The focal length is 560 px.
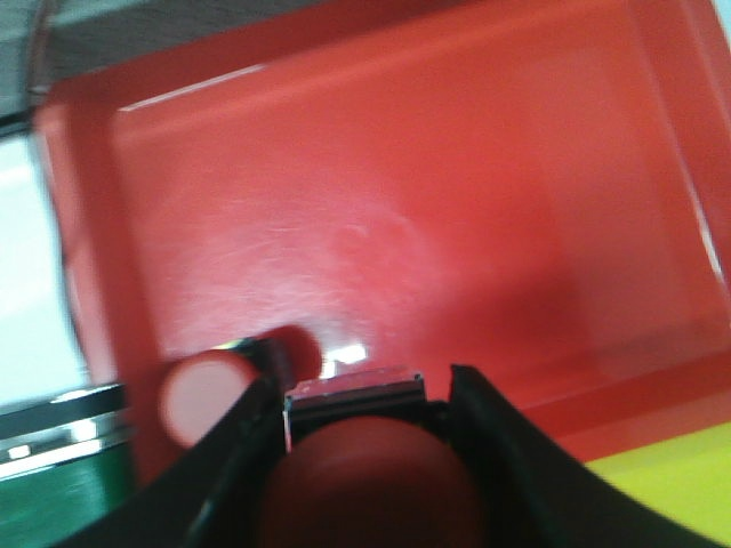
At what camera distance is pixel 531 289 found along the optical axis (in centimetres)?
28.7

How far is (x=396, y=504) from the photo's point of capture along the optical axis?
0.08 metres

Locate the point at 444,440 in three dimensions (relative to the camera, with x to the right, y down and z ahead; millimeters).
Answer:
(15, 33, 104)

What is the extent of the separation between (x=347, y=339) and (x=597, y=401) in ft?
0.41

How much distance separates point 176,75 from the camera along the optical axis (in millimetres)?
298

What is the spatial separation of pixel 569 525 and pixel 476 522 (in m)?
0.03

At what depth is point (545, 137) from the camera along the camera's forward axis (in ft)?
0.96

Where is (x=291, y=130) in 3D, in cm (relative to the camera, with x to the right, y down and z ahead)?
(-3.8, -7.1, 30.7)

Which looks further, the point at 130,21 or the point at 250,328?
the point at 250,328

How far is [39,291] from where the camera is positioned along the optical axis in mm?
311

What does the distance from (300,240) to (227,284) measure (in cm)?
4.6

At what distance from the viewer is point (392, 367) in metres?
0.29

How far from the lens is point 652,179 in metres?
0.29

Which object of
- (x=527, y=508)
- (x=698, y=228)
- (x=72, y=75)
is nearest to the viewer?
(x=527, y=508)

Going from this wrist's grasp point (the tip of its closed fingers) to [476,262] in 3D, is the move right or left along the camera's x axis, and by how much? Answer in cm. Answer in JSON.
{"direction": "right", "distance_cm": 5.6}

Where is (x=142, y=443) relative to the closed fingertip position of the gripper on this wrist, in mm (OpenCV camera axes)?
(-100, 49, 133)

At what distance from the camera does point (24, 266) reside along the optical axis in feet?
1.03

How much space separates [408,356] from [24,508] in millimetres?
179

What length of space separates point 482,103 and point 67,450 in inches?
10.00

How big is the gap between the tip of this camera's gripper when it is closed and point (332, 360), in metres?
0.18

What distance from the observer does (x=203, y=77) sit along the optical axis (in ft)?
1.00

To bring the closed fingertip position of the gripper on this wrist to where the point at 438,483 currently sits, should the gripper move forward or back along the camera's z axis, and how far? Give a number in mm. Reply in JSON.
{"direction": "back", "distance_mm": 34}

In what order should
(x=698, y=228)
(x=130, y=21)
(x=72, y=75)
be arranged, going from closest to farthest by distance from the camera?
(x=130, y=21) < (x=72, y=75) < (x=698, y=228)

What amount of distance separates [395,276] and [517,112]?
0.354ft

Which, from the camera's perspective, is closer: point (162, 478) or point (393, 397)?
point (162, 478)

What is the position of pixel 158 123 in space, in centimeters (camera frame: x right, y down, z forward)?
(-11.3, -7.6, 31.4)

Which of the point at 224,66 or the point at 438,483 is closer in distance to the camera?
the point at 438,483
